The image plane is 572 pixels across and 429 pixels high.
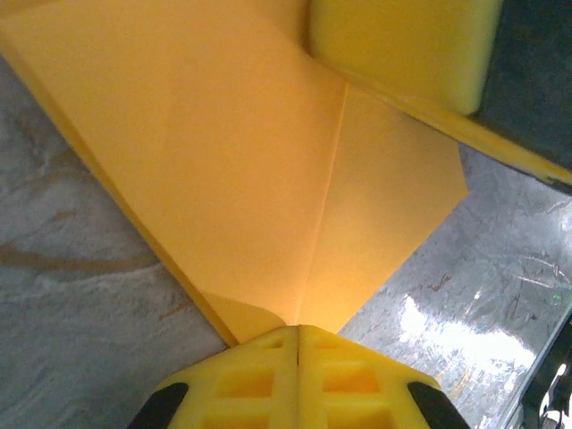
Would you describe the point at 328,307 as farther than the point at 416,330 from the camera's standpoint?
No

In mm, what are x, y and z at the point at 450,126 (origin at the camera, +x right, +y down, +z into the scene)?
(32, -18, 69)

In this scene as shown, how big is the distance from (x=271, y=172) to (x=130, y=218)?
3.1cm

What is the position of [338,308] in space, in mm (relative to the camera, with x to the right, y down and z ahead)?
(14, 28, 103)

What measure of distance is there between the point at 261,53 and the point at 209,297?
0.053 metres

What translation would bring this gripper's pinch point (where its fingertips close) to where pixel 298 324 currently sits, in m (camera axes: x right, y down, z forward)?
(0.001, -0.005, 0.002)

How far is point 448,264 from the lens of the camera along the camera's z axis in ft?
0.455

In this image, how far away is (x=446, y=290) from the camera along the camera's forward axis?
14.2 centimetres

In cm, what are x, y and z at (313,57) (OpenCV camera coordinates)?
(0.5, -3.6, 8.0)

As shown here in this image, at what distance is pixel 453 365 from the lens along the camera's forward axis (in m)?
0.162

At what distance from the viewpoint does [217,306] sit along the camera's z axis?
7.8 centimetres

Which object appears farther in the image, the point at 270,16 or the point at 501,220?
the point at 501,220

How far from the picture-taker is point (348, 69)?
0.068 meters

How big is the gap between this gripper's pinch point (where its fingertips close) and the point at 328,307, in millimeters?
15

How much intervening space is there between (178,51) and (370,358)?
0.069 m

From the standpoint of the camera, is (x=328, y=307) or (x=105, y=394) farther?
(x=328, y=307)

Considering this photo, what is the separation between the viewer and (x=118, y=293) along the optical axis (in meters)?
0.065

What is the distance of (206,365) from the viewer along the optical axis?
7.0 centimetres

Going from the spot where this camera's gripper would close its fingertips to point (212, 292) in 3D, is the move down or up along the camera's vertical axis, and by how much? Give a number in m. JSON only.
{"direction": "up", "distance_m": 0.018}

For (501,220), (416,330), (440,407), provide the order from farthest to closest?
(501,220) > (416,330) > (440,407)

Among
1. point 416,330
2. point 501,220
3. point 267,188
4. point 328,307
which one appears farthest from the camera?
point 501,220

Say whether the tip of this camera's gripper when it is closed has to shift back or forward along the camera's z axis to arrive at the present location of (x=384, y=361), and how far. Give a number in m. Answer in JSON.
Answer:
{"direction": "back", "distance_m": 0.023}

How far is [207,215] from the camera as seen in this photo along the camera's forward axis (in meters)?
0.072

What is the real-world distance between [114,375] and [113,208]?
33 mm

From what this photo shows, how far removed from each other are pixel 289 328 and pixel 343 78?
6.3cm

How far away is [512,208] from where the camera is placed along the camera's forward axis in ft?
0.544
